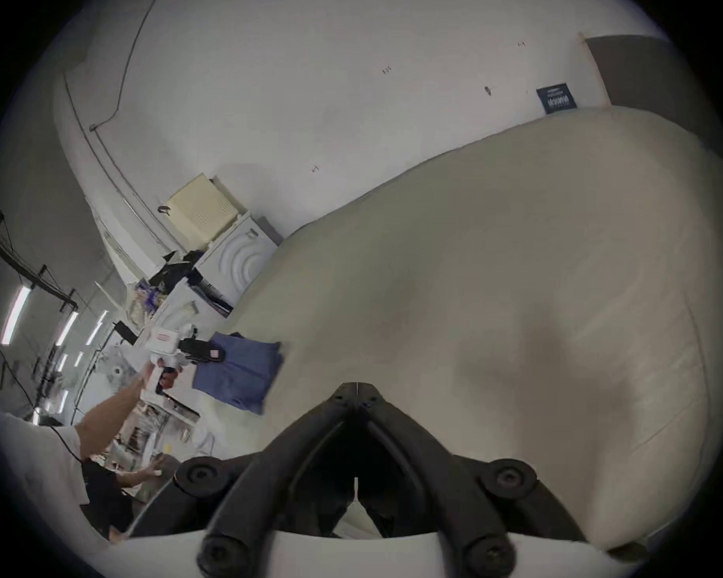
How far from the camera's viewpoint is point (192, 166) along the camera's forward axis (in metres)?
1.314

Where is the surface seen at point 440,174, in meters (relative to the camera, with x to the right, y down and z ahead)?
(0.275, -0.397, 0.679)

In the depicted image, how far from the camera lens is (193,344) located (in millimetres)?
443

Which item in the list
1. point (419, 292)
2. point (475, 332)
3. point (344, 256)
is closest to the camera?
point (475, 332)

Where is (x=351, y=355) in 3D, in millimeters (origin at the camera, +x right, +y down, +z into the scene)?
(-16, 109, 354)

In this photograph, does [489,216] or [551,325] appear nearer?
[551,325]

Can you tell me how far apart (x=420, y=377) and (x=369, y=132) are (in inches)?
42.52

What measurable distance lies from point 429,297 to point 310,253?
0.654 m

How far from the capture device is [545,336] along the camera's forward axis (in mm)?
185

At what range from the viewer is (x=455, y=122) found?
0.744 m

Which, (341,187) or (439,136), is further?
(341,187)

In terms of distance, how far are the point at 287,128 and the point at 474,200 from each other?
109.9 centimetres

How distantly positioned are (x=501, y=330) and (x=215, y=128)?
1.801 metres

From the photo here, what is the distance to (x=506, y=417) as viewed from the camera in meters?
0.163

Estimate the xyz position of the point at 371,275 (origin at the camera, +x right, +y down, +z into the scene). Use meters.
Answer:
(0.022, -0.028, 0.479)

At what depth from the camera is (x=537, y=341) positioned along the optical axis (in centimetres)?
18.8

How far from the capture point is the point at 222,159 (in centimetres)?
122.5

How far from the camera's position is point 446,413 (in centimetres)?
20.5

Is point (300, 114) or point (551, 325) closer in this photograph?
point (551, 325)

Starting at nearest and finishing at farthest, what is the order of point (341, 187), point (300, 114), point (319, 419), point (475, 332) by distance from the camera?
point (319, 419) < point (475, 332) < point (300, 114) < point (341, 187)

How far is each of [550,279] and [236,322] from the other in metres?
1.060

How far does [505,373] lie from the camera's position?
0.193 m

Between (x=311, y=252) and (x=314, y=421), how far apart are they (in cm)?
85.0
